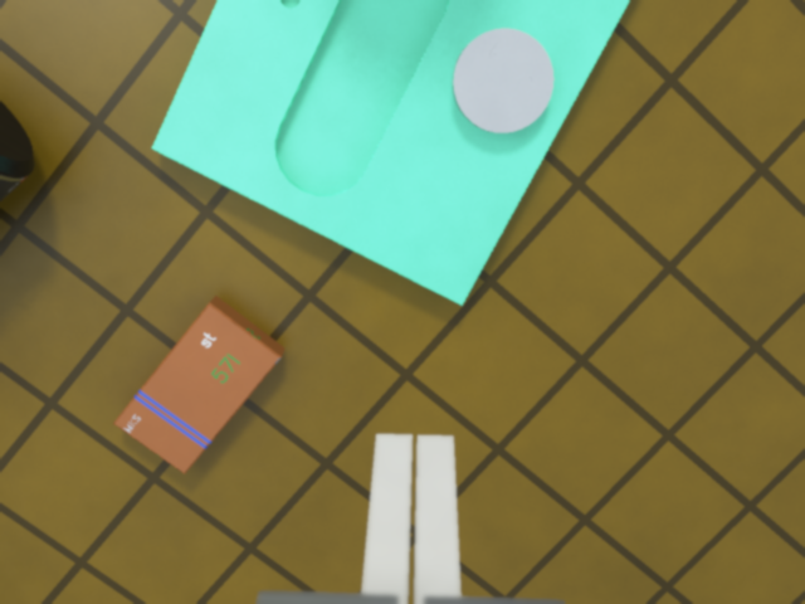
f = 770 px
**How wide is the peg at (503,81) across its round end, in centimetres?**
4.0

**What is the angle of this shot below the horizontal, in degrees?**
77

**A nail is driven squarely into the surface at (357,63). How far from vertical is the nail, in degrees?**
0

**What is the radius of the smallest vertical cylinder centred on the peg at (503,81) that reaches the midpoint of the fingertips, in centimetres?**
8.5

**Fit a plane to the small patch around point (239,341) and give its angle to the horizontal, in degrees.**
0

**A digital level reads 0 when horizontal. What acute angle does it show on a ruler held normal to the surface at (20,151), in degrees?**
0

